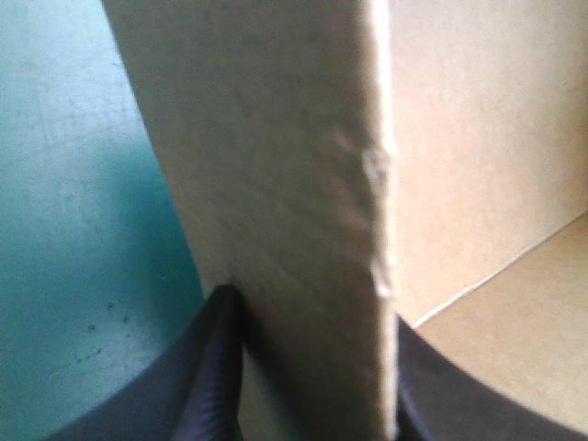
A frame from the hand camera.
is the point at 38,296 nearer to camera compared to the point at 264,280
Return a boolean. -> false
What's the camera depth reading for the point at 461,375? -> 7.5 centimeters
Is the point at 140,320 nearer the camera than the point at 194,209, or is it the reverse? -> the point at 194,209
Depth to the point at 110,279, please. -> 25.3 centimeters
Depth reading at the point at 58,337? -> 23.9 centimeters
